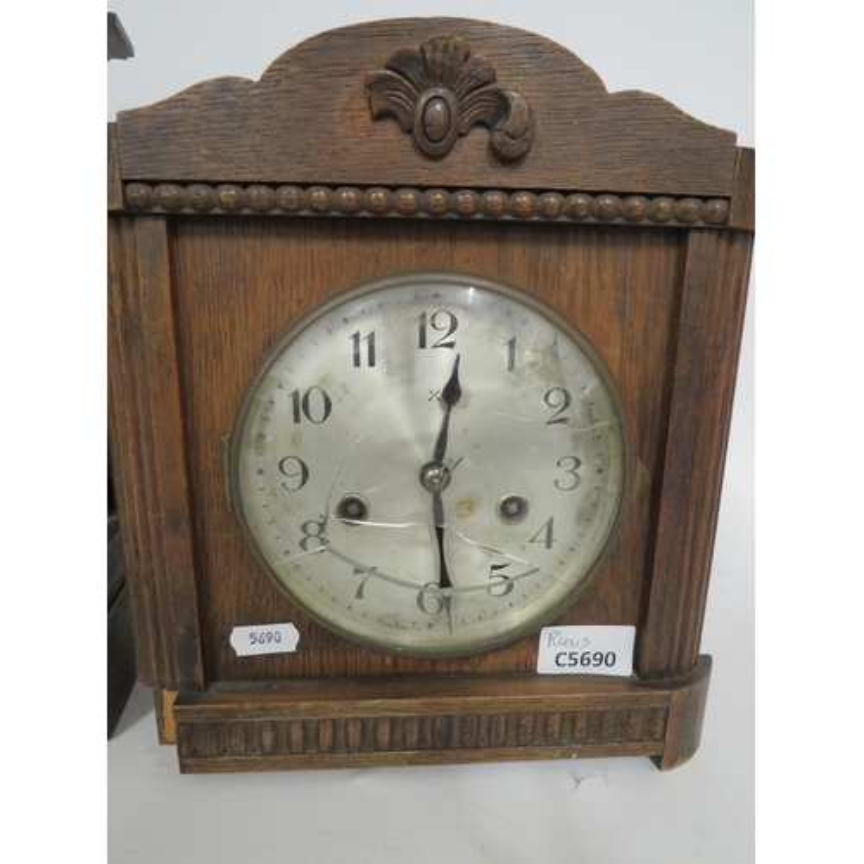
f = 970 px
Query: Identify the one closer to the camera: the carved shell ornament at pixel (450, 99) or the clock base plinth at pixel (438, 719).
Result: The carved shell ornament is nearer the lens.
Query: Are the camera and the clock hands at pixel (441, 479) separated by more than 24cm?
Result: Yes.
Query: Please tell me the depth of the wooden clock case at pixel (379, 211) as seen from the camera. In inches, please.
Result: Depth: 16.5in.
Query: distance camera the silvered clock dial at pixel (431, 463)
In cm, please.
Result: Somewhere near 44.7cm.
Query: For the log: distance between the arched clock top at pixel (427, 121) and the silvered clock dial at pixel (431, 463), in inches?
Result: I'd say 5.9in.
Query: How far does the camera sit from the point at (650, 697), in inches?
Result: It's about 18.7in away.
